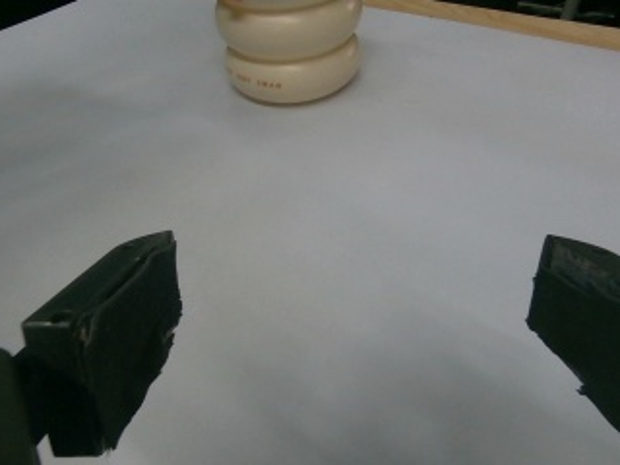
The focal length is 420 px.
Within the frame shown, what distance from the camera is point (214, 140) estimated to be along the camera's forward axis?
0.282m

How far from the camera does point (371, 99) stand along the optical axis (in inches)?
11.88

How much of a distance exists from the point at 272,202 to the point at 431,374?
0.404 ft

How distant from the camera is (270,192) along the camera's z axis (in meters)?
0.242

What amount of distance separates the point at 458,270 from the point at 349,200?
0.070 meters

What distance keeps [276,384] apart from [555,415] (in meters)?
0.103

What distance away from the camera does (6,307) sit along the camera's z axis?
0.200m

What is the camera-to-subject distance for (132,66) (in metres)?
0.366

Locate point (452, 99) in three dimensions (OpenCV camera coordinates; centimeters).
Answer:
(10.0, -9.3, 29.4)

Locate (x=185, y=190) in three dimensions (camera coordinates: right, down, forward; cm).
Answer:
(-7.4, -2.5, 24.8)

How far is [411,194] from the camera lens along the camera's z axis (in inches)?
9.17

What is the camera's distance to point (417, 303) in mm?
186

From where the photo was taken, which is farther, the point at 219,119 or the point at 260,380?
the point at 219,119

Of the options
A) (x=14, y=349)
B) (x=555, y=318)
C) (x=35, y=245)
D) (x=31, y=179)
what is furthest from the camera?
(x=31, y=179)

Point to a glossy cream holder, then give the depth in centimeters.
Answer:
[289,47], 26.8 centimeters

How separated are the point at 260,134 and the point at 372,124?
7.5cm

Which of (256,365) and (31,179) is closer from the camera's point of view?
(256,365)

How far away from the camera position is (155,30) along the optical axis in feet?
1.370
